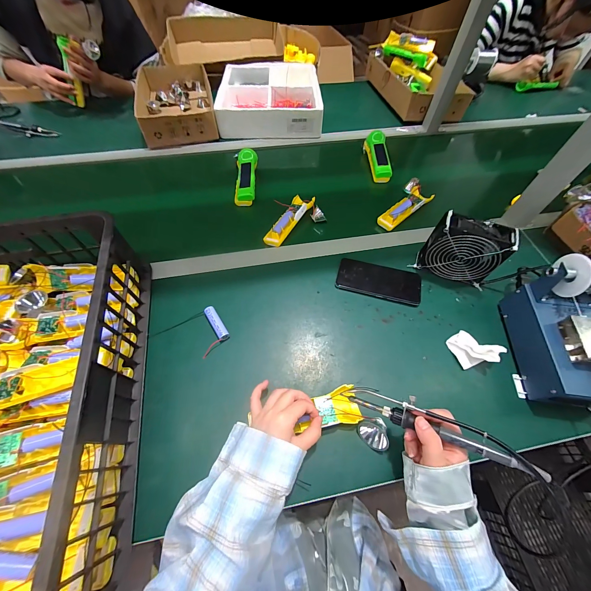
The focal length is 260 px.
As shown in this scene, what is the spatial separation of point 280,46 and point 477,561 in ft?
5.221

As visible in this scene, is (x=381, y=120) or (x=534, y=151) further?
(x=534, y=151)

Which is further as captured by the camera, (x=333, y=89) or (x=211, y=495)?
(x=333, y=89)

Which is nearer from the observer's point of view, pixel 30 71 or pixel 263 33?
pixel 30 71

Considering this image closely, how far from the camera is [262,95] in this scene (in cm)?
86.3

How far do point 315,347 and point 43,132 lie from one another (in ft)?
3.473

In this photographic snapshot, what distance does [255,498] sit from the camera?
281 millimetres

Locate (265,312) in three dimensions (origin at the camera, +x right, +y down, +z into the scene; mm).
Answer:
(-56, 32, 483)

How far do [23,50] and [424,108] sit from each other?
50.19 inches

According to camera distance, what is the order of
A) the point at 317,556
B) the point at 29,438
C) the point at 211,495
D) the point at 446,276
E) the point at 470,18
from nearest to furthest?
the point at 211,495 → the point at 29,438 → the point at 317,556 → the point at 446,276 → the point at 470,18

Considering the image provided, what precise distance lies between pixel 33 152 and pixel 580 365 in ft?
4.560

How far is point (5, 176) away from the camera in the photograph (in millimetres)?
781

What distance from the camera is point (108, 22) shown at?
0.843 m

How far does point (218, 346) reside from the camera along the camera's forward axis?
440 mm

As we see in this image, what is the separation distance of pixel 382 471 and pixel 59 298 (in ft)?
1.920

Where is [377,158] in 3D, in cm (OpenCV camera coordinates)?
(22.4, -37.4, 70.2)

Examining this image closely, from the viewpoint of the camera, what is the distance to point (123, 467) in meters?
0.344

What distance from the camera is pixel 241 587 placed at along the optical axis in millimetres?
257

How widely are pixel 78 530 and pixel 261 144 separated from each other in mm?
893

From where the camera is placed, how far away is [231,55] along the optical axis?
110.3cm

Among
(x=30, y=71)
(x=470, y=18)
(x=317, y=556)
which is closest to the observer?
(x=317, y=556)

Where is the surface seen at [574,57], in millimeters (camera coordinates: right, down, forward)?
(1157, -985, 1062)

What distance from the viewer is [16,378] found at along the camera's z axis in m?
0.325
